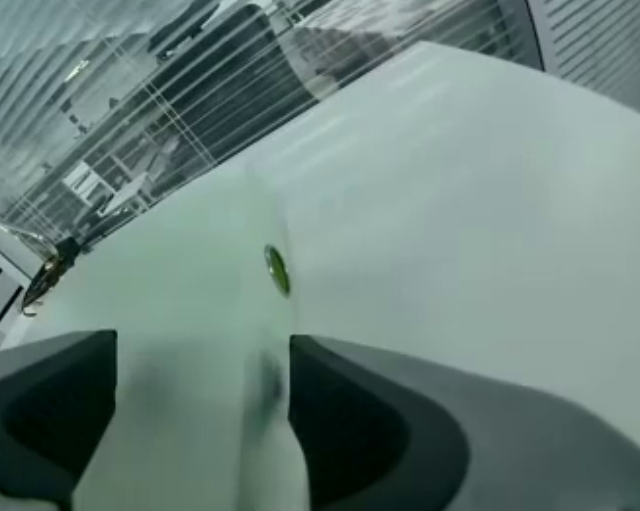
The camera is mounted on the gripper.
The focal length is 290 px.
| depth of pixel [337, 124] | 28 cm |
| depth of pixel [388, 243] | 17 cm |
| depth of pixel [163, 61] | 28 cm |
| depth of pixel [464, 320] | 13 cm |
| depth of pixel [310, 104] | 36 cm |
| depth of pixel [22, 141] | 28 cm |
